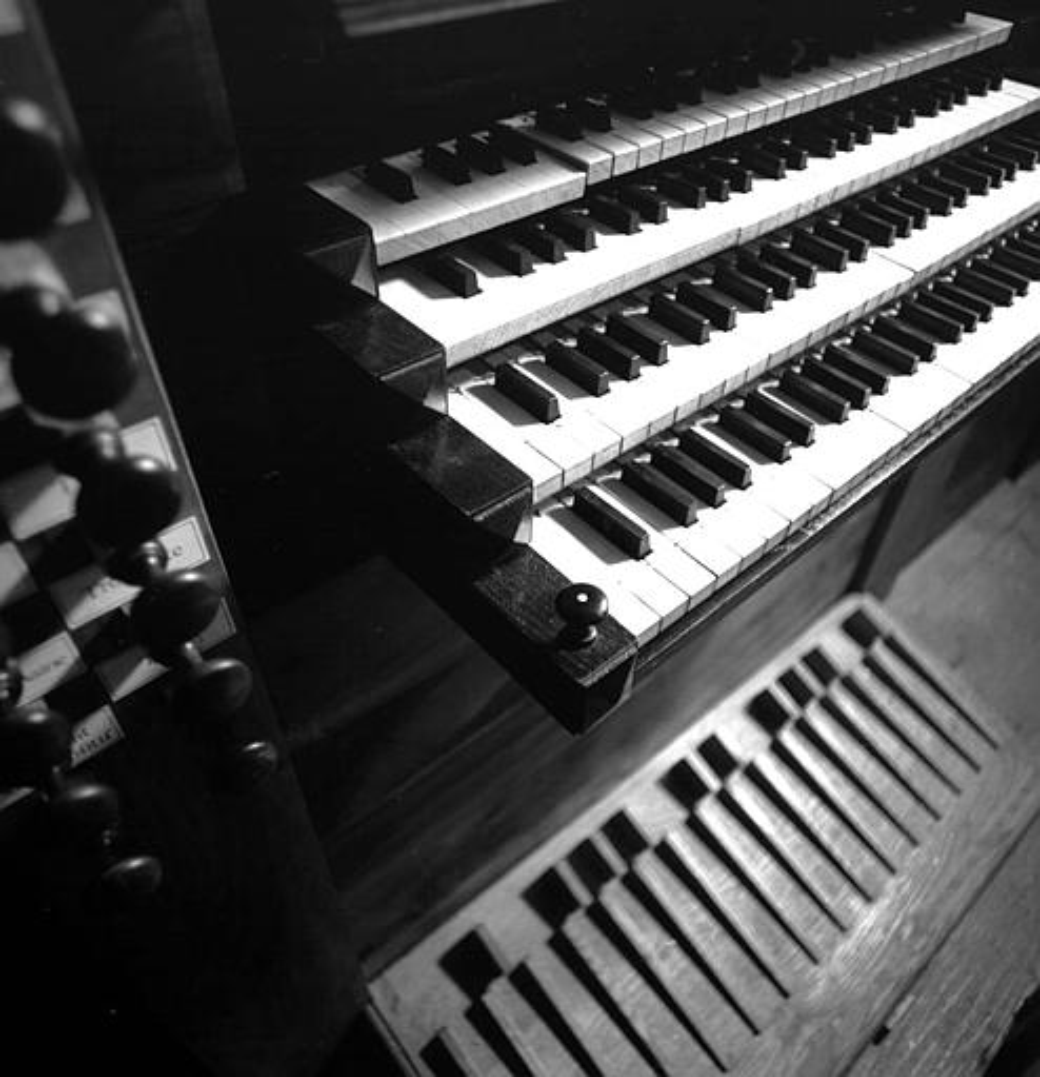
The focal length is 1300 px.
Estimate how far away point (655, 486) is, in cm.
88.2
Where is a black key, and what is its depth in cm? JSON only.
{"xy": [611, 522], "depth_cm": 85.4}
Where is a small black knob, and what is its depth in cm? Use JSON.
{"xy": [74, 362], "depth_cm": 54.8}
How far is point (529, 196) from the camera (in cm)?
86.7
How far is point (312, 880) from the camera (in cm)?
92.9
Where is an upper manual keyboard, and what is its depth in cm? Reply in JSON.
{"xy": [609, 141], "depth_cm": 92.2}
